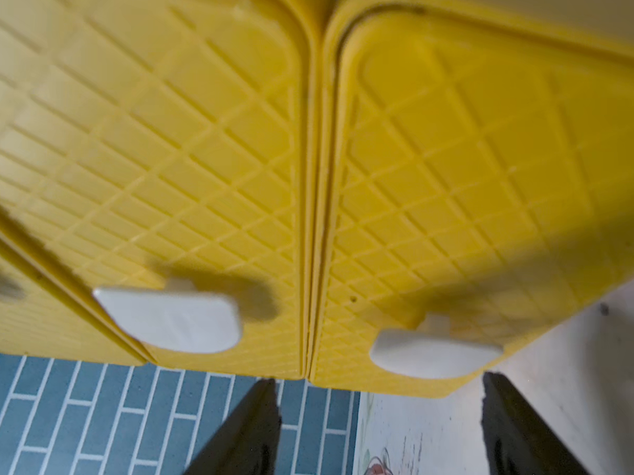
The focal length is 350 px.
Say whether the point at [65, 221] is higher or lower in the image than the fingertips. higher
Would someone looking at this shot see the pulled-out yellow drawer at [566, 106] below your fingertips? no
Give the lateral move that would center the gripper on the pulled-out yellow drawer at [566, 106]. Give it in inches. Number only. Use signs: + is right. 1.0
